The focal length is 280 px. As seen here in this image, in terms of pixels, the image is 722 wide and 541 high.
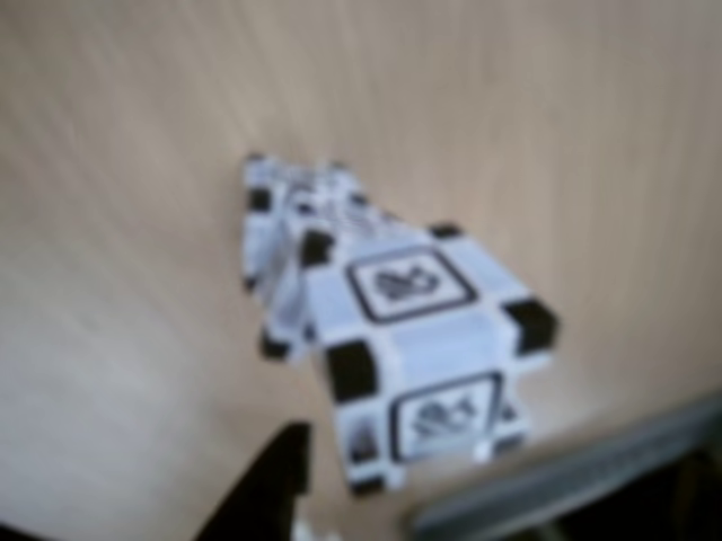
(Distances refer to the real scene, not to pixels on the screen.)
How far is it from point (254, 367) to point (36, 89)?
0.214m

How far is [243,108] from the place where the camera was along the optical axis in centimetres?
15.6

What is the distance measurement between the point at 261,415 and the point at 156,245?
6.62 inches

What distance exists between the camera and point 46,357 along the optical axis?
22.1 cm

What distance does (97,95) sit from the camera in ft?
0.481

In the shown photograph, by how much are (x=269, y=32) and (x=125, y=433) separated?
1.146ft

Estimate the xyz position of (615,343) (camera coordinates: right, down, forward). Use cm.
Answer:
(20.6, 5.7, 21.6)

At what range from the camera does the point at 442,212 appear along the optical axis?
7.02 inches

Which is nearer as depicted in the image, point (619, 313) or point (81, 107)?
point (81, 107)

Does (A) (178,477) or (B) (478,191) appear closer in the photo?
(B) (478,191)

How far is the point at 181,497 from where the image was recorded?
0.994 feet

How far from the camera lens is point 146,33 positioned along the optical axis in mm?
137

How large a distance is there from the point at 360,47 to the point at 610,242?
19.9 cm

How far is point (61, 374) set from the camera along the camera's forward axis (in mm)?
229

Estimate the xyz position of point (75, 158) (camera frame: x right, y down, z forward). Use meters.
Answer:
(-0.162, -0.065, 0.159)

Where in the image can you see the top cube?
[428, 360]

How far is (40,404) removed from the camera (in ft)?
0.791

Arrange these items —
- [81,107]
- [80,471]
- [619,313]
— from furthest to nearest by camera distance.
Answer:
1. [80,471]
2. [619,313]
3. [81,107]
